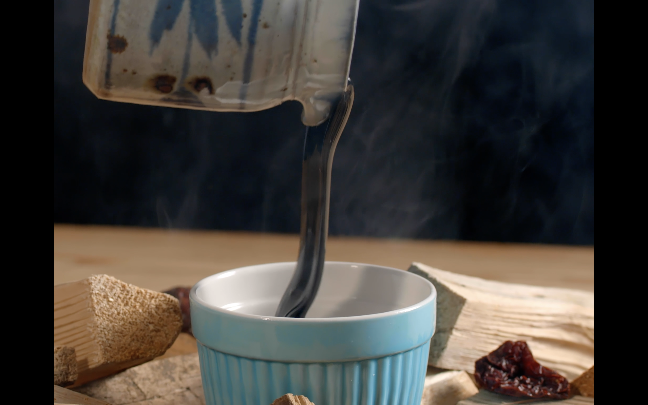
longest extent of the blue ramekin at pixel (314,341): 0.08 m
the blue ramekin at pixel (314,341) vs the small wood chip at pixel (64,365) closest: The blue ramekin
